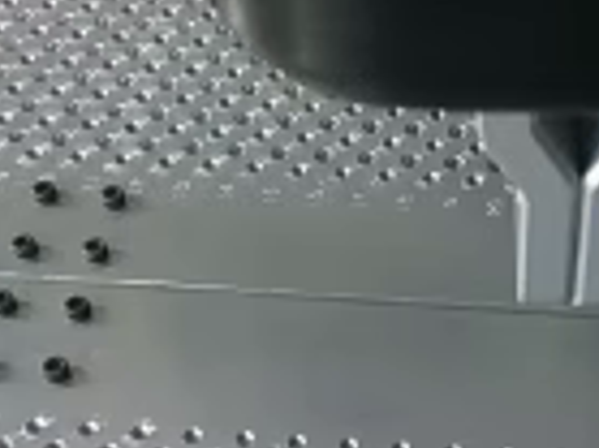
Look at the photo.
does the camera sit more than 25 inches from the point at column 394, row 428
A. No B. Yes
A
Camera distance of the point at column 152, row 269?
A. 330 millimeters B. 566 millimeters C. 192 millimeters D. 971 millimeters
B
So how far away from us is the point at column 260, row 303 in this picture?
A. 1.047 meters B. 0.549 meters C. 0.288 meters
B
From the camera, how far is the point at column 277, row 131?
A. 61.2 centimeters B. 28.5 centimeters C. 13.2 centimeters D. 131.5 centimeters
A
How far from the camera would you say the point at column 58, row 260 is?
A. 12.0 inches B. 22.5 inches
B
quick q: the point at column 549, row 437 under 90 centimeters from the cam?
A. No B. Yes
B
